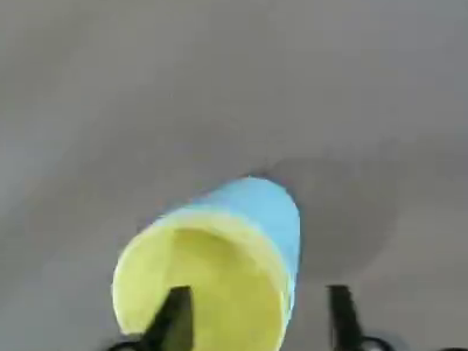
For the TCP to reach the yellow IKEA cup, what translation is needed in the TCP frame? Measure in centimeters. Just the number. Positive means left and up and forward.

(1.2, 1.8, 0.5)

